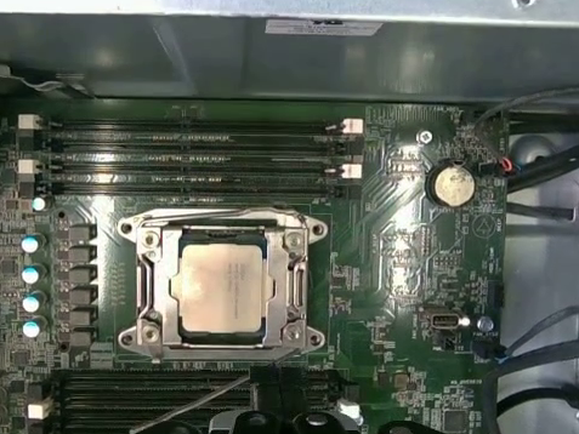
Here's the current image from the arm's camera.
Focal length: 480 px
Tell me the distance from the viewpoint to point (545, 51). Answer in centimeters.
The camera is 15.7 centimeters from point (545, 51).
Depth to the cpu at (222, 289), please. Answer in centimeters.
Roughly 23.4 centimeters.
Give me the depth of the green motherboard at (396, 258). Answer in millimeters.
Somewhere near 252 millimeters.
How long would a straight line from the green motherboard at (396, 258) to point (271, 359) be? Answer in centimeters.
8.2 centimeters
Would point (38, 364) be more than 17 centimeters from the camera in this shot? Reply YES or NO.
YES.
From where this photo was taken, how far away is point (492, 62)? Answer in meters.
It's roughly 0.171 meters from the lens.
